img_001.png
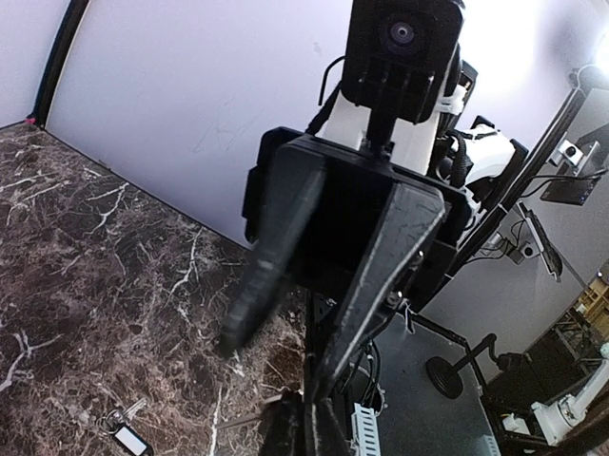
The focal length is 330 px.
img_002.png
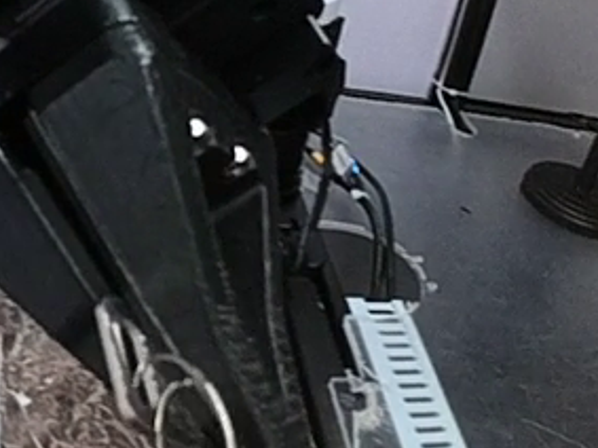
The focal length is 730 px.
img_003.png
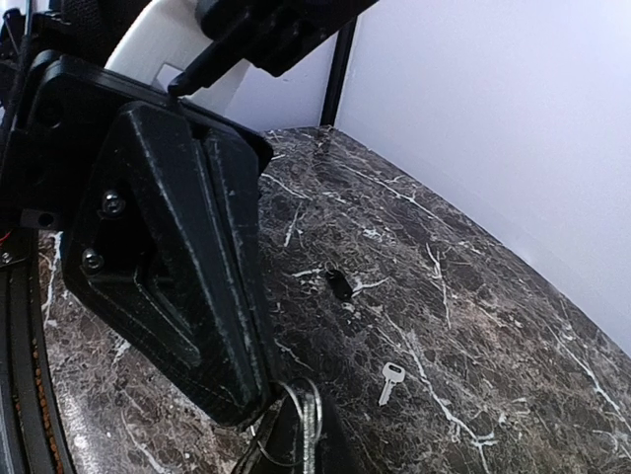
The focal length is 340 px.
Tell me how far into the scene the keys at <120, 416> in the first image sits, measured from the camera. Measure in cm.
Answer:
25.1
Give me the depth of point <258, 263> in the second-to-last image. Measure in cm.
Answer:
14.1
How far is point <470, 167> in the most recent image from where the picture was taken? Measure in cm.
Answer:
61.9
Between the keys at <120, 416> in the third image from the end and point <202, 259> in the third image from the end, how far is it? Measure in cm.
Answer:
30.8
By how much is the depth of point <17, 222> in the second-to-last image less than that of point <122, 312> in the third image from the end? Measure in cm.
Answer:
24.8
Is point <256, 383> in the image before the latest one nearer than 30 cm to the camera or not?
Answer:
yes
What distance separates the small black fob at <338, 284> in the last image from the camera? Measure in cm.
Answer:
41.0
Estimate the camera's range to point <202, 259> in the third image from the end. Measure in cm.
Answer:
52.9
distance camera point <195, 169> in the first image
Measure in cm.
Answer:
64.0
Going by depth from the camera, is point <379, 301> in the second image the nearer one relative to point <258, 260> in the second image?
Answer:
no
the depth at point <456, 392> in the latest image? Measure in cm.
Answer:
31.4
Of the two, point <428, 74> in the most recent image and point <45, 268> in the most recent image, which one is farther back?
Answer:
point <428, 74> in the most recent image
